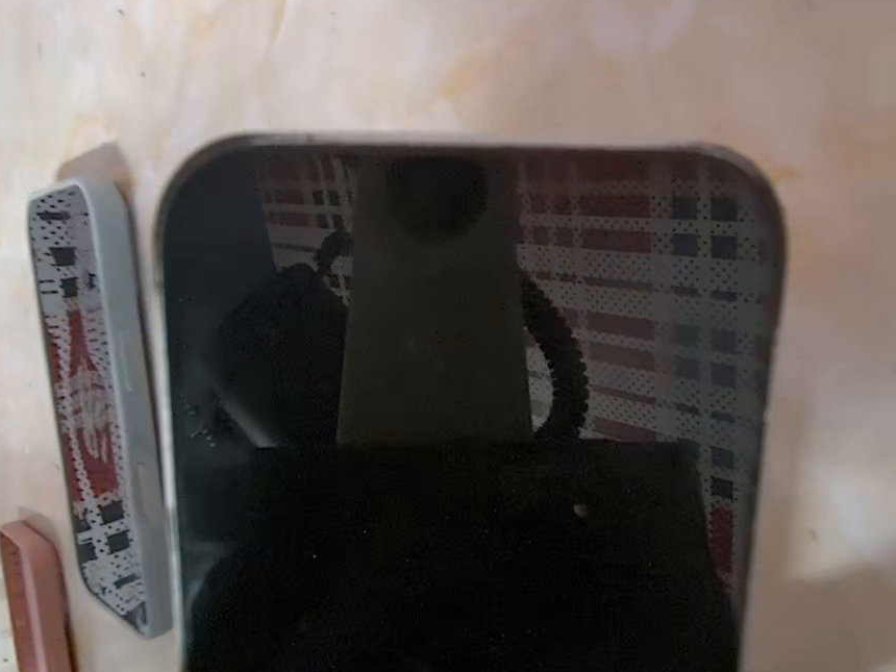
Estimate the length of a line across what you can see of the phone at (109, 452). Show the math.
True size ≈ 14.9 cm
Endpoints: (73, 178), (132, 627)
Size in the image = sqrt((132 - 73)^2 + (627 - 178)^2) = 453 px
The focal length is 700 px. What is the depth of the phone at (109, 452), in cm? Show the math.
Distance = focal length * true size / size in the image = 700 * 14.9 / 453 = 23.0 cm
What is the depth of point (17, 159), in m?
0.305
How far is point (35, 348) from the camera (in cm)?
32.4
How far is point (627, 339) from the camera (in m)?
0.079
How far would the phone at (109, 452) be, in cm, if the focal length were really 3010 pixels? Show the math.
Distance = focal length * true size / size in the image = 3010 * 14.9 / 453 = 99.0 cm
